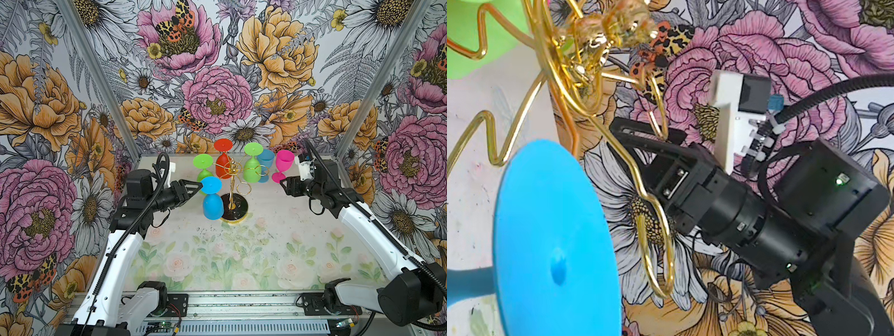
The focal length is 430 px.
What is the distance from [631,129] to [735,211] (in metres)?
0.125

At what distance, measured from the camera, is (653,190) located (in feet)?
1.337

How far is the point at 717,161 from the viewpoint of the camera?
430mm

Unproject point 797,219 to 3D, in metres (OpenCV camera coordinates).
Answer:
(0.104, 0.041, 0.441)

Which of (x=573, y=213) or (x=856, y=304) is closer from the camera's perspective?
(x=573, y=213)

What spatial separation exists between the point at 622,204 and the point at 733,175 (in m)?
0.456

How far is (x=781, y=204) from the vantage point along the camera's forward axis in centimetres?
44.2

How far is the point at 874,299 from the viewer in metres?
0.446

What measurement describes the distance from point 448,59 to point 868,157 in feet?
2.297

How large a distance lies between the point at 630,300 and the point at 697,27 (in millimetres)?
521

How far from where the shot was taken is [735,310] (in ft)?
2.853

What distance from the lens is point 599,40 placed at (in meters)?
0.202

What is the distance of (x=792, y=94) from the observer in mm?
836

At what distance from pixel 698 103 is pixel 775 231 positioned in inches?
17.87

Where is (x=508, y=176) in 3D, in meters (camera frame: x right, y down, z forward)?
(-0.043, 0.002, 0.109)

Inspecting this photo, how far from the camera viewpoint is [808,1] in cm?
82.4

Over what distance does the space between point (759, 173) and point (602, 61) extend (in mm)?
280

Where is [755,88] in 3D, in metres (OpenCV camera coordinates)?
(0.070, -0.068, 0.421)

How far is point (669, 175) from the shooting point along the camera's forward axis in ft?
1.310
